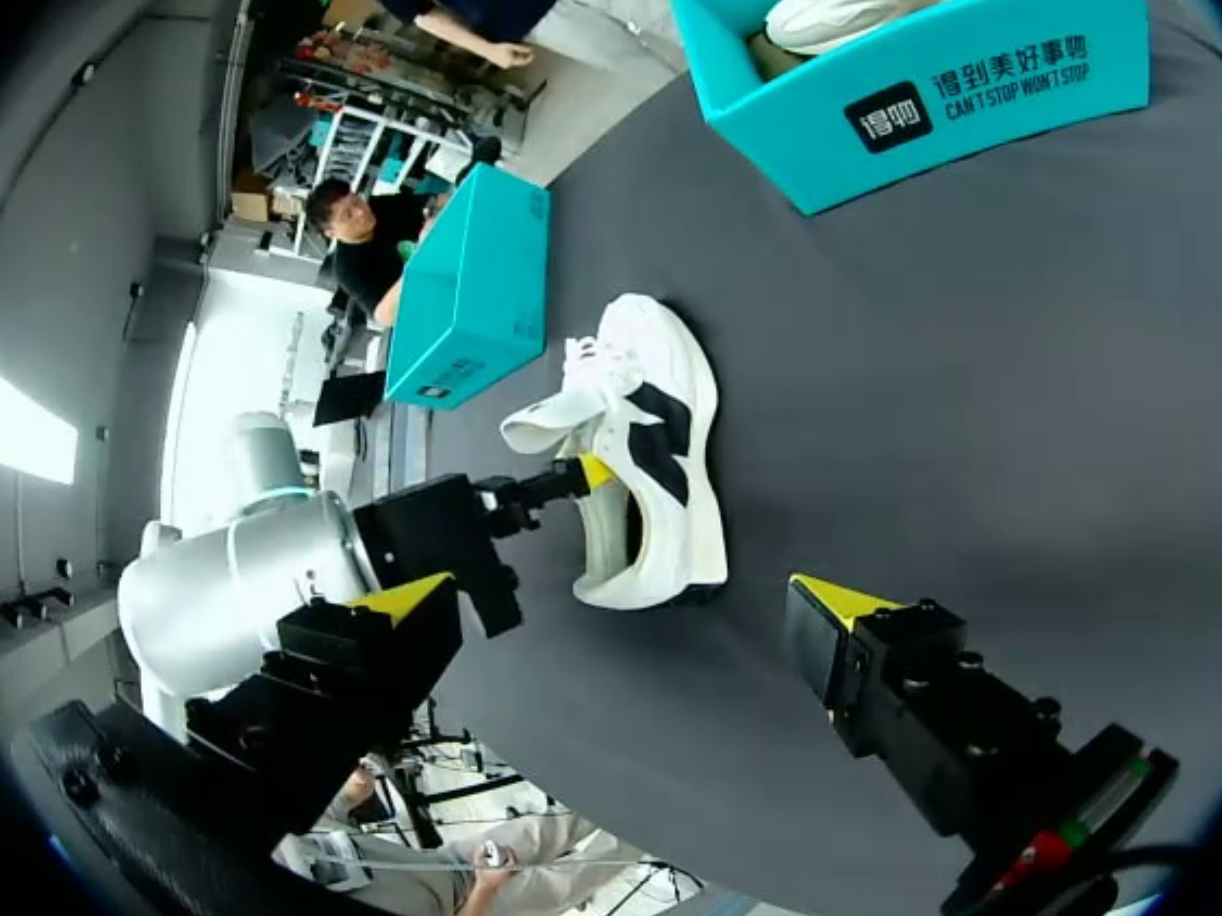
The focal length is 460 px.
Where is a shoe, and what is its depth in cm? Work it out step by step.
Position in the image: (637, 398)
Endpoints: (580, 341), (690, 586)
Span in the image = sqrt((690 - 580)**2 + (586 - 341)**2) = 269 px
Actual span ~ 23.7 cm
Distance = focal length * actual span / span in the image = 460 * 23.7 / 269 = 40.5 cm
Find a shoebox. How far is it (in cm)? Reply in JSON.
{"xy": [472, 311], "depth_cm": 55.6}
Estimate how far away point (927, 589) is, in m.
0.238
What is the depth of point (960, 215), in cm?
24.2
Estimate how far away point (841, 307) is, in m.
0.316
